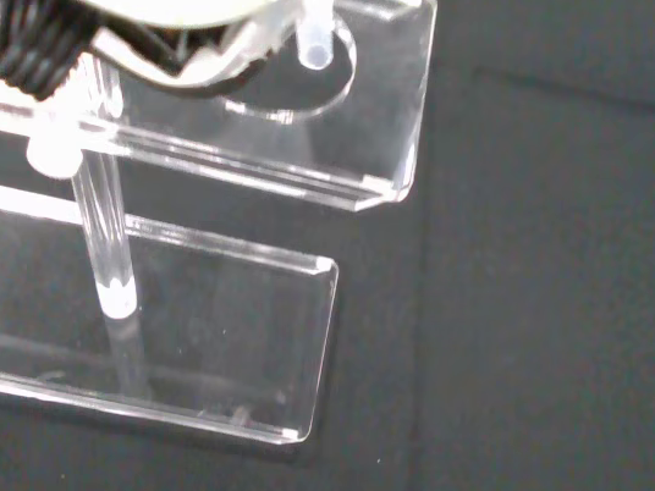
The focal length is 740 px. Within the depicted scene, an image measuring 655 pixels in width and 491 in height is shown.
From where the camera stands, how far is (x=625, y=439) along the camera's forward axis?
36.9 cm

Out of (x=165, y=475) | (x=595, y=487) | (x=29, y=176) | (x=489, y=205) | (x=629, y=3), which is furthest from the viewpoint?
(x=629, y=3)

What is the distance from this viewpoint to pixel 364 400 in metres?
0.36

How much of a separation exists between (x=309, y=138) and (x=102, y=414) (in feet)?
0.66

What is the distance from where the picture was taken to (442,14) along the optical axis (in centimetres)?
50.3

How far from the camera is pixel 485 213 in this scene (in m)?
0.42

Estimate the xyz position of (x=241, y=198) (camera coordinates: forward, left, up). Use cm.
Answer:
(40.4, 4.6, 2.5)

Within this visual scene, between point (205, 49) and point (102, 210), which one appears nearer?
point (205, 49)

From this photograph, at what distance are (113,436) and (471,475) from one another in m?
0.16

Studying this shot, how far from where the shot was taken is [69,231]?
1.234 feet

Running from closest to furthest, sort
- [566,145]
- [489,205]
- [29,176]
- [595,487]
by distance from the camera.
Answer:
[595,487] < [29,176] < [489,205] < [566,145]

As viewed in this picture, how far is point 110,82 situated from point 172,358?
185mm

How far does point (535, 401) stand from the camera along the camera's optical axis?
0.37m

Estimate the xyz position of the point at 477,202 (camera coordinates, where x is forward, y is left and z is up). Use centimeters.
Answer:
(42.8, -8.6, 2.5)

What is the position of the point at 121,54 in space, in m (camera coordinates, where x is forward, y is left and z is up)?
(0.171, 0.046, 0.043)

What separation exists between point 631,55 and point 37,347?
41.8 cm

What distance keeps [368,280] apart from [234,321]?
0.244 feet

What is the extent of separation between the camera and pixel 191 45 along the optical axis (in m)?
0.17

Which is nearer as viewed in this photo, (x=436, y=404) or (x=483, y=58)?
(x=436, y=404)

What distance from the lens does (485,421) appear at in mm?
362

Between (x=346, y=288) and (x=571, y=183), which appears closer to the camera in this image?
(x=346, y=288)

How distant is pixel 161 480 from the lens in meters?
0.33

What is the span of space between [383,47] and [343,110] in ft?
0.09
